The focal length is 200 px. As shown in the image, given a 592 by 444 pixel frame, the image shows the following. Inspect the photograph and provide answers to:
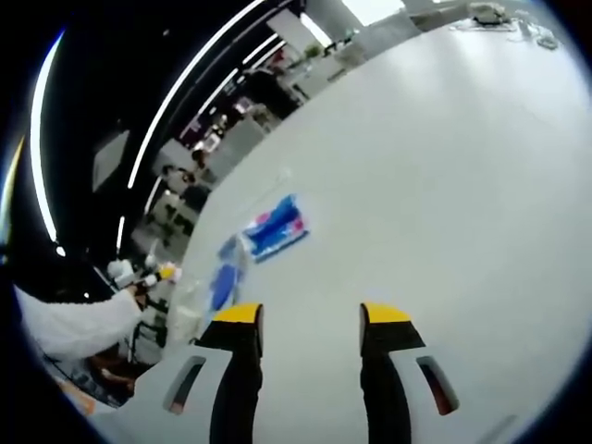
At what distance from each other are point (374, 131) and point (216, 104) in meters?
3.458

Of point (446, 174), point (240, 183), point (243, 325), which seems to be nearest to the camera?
point (243, 325)

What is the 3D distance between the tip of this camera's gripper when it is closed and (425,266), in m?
0.102

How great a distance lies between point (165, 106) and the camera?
2743mm

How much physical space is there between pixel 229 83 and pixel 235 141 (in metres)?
2.495

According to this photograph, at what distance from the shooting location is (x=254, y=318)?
82 millimetres

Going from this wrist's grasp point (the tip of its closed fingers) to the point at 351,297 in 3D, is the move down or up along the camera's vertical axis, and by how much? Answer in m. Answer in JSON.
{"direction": "down", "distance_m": 0.029}

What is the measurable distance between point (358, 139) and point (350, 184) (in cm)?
12.0

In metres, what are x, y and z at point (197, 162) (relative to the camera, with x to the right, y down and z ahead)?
(-1.581, -0.789, 2.447)

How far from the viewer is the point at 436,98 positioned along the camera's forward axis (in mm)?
256

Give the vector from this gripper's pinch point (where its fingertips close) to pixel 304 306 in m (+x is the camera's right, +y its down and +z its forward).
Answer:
(-0.014, 0.054, 0.093)

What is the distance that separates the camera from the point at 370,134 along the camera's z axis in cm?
33.2

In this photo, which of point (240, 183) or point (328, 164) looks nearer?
point (328, 164)

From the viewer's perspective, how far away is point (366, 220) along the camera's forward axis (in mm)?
234

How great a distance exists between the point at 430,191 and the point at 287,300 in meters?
0.225

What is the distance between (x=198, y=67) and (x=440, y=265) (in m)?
4.944

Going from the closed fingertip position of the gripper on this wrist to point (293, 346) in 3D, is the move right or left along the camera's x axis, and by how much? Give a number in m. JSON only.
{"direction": "left", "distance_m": 0.027}

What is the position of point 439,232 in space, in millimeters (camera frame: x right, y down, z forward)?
(130, 16, 160)

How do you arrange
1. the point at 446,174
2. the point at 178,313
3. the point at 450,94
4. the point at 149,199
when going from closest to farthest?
1. the point at 446,174
2. the point at 450,94
3. the point at 178,313
4. the point at 149,199

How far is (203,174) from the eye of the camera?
255.8 centimetres

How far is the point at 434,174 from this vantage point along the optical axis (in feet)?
0.646

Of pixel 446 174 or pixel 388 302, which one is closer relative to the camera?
pixel 388 302

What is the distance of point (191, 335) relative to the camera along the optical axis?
367mm

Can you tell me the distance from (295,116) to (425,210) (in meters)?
0.791

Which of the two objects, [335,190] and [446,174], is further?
[335,190]

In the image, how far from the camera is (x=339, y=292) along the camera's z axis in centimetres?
20.1

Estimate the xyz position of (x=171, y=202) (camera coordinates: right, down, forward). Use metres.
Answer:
(-3.243, -0.351, 3.888)
